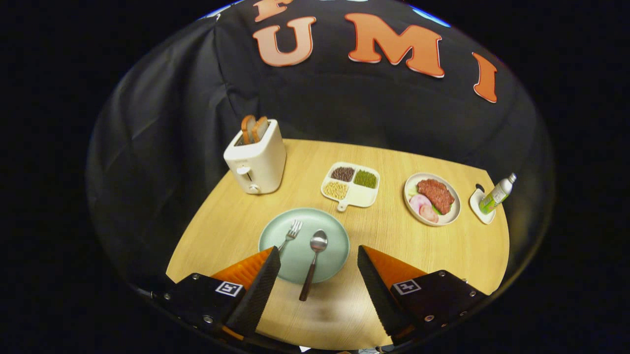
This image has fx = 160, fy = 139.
Width of the white divided dish @ (360, 194) please.
[1] 16 cm
[2] 32 cm
[3] 23 cm
[4] 12 cm
1
At what distance from the camera does the toaster @ (254, 160) appear?
[1] 58 cm
[2] 35 cm
[3] 94 cm
2
What is the direct line distance between the toaster @ (254, 160) and the white divided dish @ (360, 194)?
[1] 29 cm
[2] 17 cm
1
please estimate depth for the small pale green plate @ (296, 256)
[1] 55 cm
[2] 95 cm
[3] 19 cm
[4] 32 cm
4
